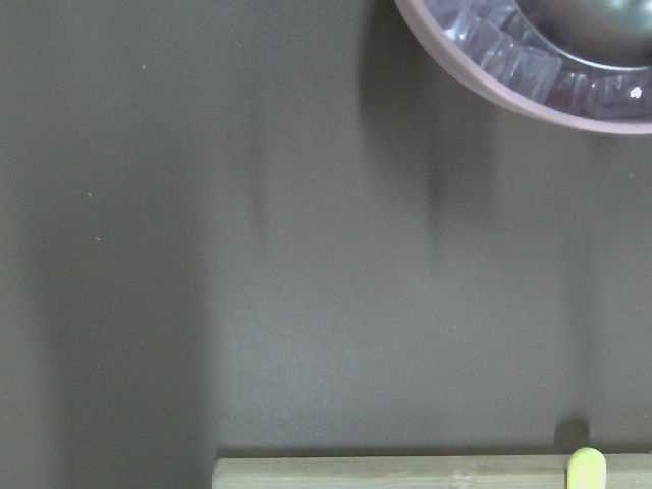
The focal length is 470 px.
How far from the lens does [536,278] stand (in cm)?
26.8

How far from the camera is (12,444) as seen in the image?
0.892 feet

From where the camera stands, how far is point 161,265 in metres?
0.26

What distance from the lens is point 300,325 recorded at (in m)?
0.27

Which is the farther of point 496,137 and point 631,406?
point 631,406

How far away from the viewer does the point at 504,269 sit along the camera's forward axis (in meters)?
0.27

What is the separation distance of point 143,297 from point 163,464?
0.10m

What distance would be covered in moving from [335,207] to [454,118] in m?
0.08

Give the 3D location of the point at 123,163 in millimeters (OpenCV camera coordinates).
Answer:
(-110, -43, 254)

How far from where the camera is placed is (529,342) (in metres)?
0.27

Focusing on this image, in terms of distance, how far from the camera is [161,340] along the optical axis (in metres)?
0.27

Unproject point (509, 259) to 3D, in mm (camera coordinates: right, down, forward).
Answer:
(103, 9, 266)

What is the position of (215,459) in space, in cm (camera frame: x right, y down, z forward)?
(-6.6, 12.8, 27.7)

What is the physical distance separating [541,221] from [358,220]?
10.3 cm

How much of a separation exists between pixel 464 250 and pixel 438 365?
68 millimetres

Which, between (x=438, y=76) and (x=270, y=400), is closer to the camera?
(x=438, y=76)

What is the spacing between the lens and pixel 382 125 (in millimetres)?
255

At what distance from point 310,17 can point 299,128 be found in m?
0.06

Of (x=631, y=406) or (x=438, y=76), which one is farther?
(x=631, y=406)

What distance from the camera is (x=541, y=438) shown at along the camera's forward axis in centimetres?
28.0

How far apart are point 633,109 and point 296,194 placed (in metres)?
0.16
